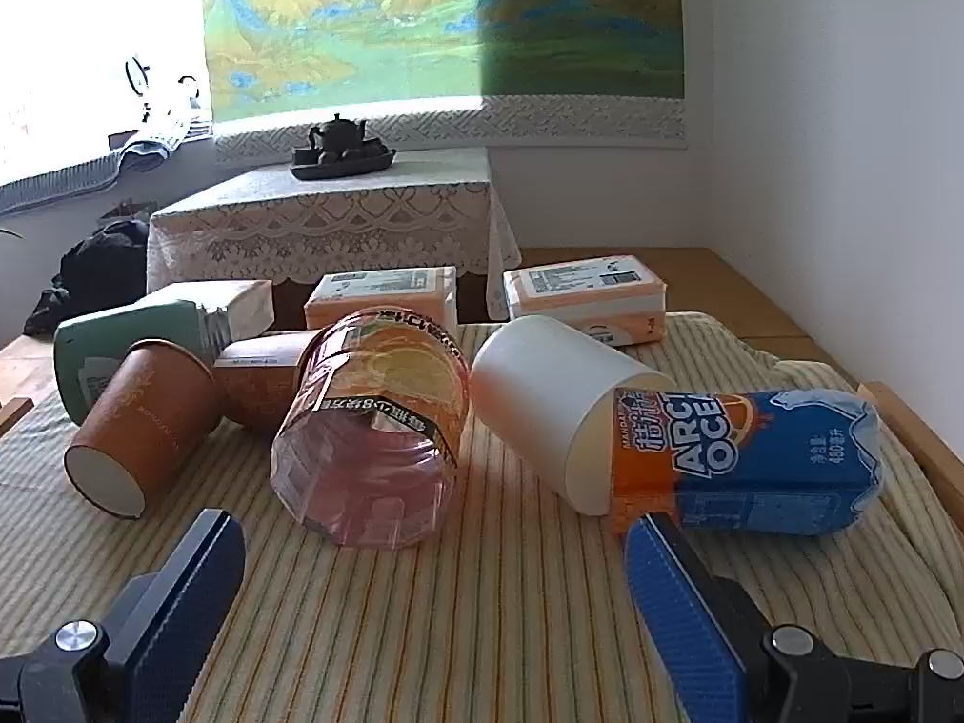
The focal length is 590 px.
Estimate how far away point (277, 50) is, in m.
1.605
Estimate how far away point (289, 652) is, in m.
0.211
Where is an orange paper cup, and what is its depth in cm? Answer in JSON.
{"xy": [162, 402], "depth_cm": 29.8}
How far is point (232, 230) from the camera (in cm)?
114.4
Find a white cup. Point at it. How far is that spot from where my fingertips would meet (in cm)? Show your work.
Where the fingertips would meet: at (437, 520), depth ≈ 12.9 cm
White cup: at (543, 384), depth ≈ 27.1 cm
Forward = object depth − fingertip depth = 27.1 − 12.9 = 14.2 cm
Right of the fingertips ≈ 5.1 cm
Down from the fingertips ≈ -2.4 cm
Distance = √(forward² + right² + down²) = √(14.2² + 5.1² + (-2.4)²) = 15.3 cm
